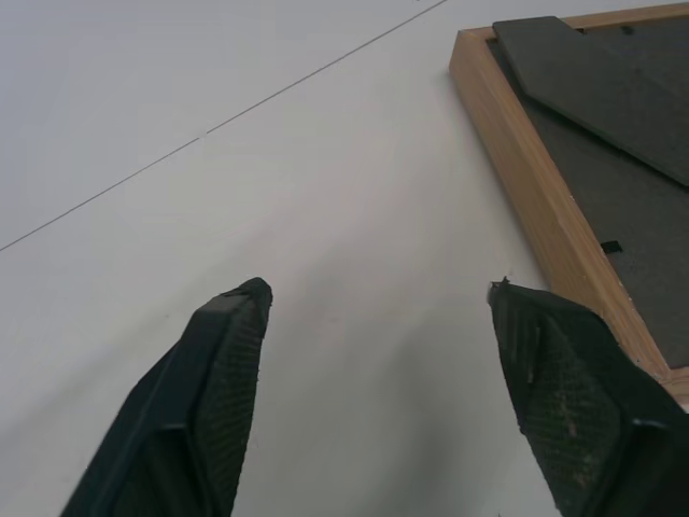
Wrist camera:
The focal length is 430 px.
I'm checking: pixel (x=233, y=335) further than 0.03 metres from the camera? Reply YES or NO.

YES.

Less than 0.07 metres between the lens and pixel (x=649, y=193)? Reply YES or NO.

NO.

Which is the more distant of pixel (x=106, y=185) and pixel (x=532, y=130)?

pixel (x=106, y=185)

